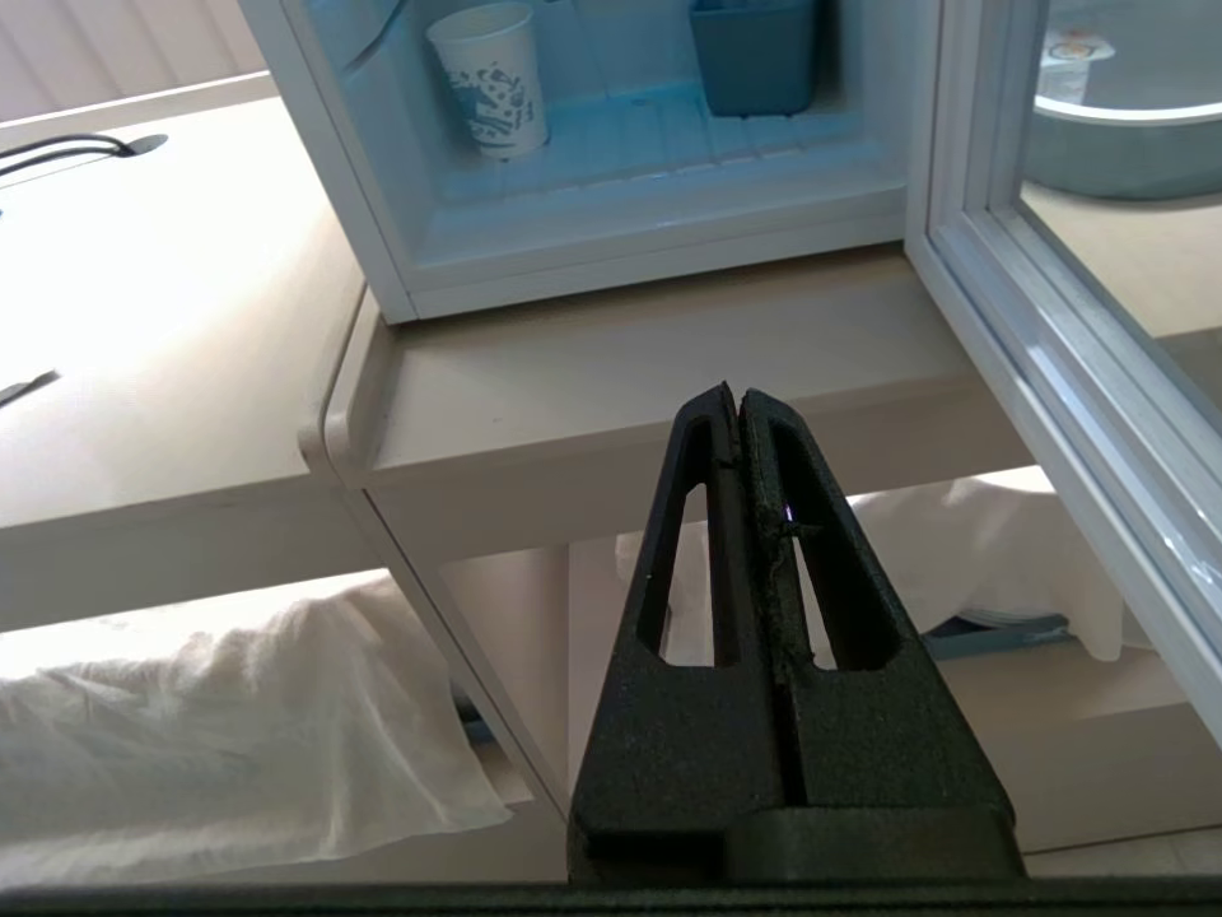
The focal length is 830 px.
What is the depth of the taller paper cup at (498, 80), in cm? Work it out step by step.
Physical size ~ 6.0 cm
Endpoints: (451, 87), (537, 75)
Size in the image = sqrt((537 - 451)**2 + (87 - 75)**2) = 87 px
Depth = focal length * physical size / size in the image = 830 * 6.0 / 87 = 57.2 cm
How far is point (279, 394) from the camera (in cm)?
53.8
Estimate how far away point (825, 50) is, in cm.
57.2
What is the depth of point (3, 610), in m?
0.549
